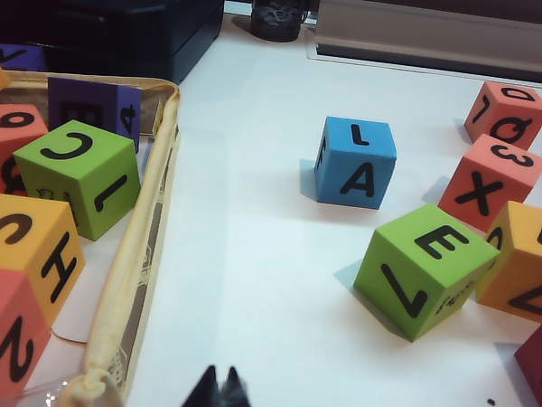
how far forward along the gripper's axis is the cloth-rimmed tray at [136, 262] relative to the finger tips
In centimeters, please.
9.9
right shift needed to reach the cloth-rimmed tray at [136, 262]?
no
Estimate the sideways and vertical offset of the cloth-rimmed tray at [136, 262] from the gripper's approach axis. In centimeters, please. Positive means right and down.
[-5.2, 3.7]
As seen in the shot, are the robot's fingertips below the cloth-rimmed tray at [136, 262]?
yes
